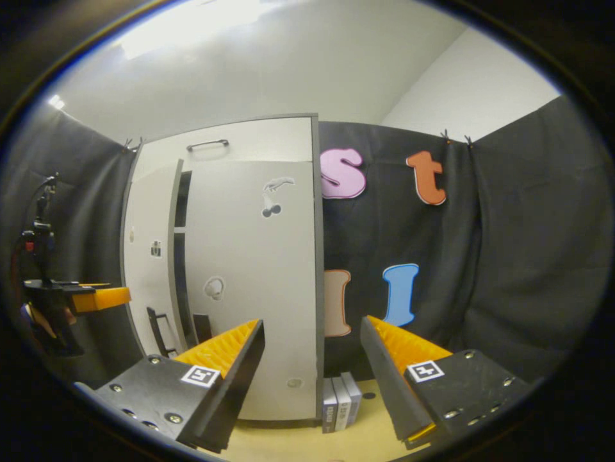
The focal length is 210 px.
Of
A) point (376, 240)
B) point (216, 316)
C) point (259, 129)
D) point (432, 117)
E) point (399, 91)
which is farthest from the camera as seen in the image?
point (399, 91)

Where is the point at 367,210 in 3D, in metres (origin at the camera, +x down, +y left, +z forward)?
(-0.085, -0.221, 0.734)

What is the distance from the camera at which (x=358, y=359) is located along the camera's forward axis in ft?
2.22

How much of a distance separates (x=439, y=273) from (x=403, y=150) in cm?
62.8

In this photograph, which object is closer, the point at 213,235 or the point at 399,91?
the point at 213,235

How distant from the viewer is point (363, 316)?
2.289ft

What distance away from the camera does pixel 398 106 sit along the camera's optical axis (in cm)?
178.1

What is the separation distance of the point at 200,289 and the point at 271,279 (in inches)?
6.45

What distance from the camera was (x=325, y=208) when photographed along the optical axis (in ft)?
2.39

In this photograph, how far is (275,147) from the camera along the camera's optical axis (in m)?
0.43

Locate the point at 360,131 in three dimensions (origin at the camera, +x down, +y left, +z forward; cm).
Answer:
(-50.6, -23.6, 80.6)

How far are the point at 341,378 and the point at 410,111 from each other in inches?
93.31

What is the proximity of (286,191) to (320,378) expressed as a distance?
49.9 cm

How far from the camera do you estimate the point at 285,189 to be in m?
0.42

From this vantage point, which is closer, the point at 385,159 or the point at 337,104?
the point at 385,159

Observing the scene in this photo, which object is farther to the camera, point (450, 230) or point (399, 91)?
point (399, 91)

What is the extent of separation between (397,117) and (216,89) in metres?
1.96

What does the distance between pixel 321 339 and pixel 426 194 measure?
29.54 inches

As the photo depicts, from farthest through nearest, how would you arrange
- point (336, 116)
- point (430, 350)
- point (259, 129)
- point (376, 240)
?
point (336, 116) → point (376, 240) → point (259, 129) → point (430, 350)

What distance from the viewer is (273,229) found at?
406 mm

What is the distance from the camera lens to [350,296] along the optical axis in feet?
2.31

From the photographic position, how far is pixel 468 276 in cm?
74.3

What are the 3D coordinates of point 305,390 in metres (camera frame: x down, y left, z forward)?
(0.448, 0.005, 0.364)
